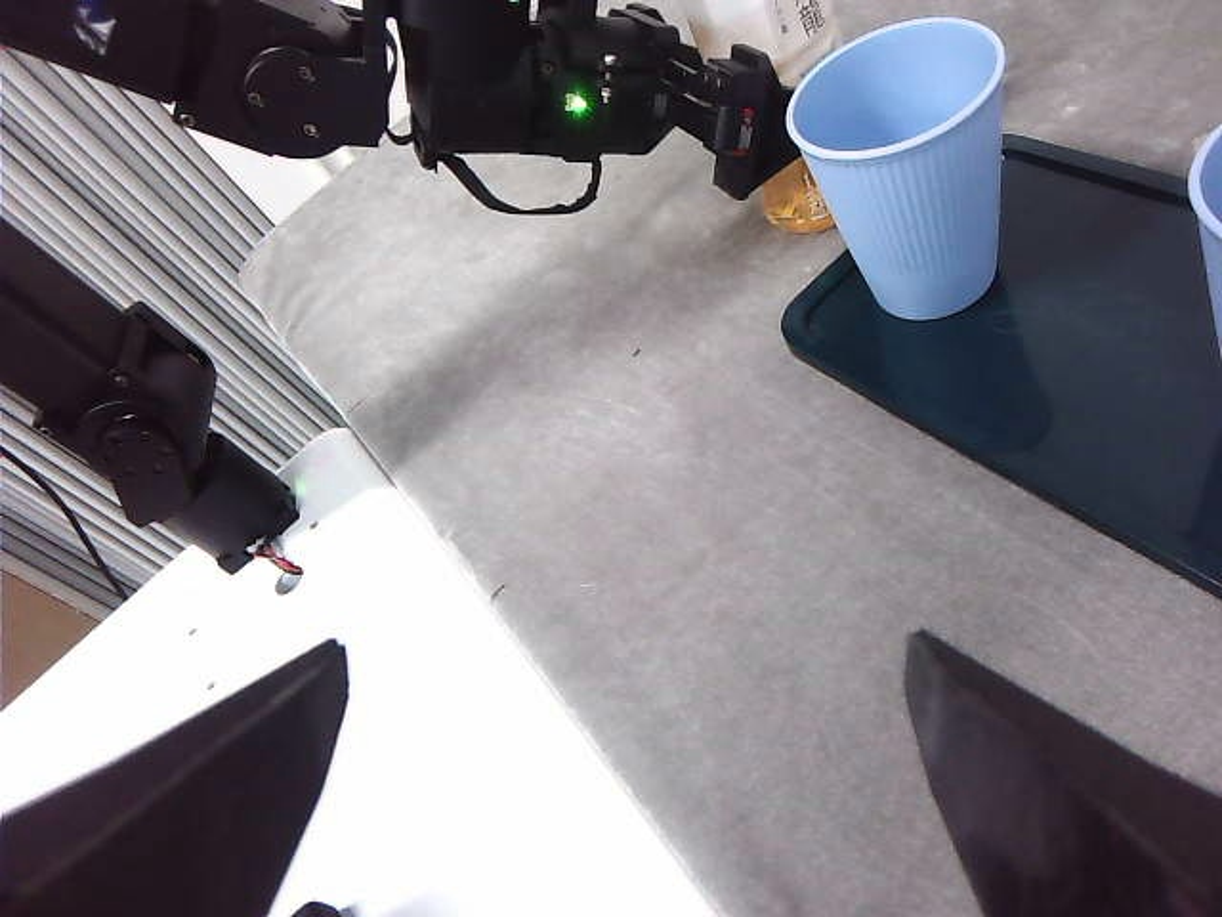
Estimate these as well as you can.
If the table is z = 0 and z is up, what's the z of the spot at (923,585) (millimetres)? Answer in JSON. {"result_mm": 0}
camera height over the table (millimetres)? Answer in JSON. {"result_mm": 317}
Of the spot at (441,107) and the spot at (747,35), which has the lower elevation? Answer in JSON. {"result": "spot at (747,35)"}
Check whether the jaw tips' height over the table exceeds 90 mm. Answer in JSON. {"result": true}
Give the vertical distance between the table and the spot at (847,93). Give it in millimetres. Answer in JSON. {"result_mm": 98}
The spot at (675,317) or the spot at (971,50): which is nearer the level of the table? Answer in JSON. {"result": "spot at (675,317)"}
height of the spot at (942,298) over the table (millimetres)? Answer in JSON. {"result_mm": 19}
